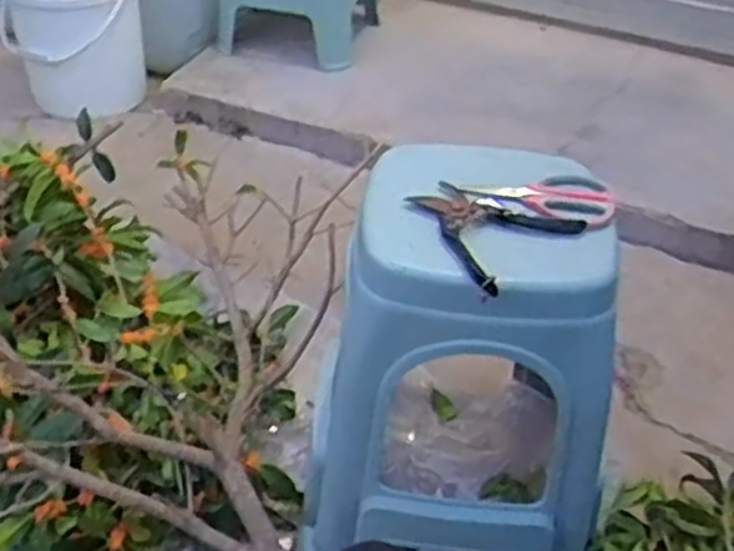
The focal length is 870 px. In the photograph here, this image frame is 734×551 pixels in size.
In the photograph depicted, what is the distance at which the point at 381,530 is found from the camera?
1.043 meters

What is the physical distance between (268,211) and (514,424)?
0.568 metres

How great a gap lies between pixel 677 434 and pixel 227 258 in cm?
82.2

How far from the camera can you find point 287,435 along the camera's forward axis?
4.268ft

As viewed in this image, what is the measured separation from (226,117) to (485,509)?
52.97 inches

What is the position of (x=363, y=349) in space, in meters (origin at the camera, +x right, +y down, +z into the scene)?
(-0.004, 0.081, 0.957)

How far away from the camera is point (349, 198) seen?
5.053ft

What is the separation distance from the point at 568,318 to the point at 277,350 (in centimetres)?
67.0

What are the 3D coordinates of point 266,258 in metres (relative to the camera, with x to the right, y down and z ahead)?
(-0.181, -0.030, 1.568)

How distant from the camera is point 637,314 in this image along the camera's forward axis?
158.3cm

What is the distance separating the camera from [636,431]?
1357 millimetres

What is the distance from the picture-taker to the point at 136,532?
112.6 centimetres

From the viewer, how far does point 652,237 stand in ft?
5.739

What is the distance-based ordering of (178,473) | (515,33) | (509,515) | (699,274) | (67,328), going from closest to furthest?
(509,515) < (178,473) < (67,328) < (699,274) < (515,33)

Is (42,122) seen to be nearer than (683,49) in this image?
Yes

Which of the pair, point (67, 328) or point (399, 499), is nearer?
point (399, 499)

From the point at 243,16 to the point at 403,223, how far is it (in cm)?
153.4

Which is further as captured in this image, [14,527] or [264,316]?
[264,316]

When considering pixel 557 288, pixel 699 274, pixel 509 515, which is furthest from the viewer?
pixel 699 274

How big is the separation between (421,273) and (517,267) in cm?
9.6

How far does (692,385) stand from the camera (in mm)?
1413

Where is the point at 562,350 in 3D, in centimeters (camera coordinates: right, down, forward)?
(20.3, 7.8, 90.8)

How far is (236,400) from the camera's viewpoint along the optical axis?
1.262 meters
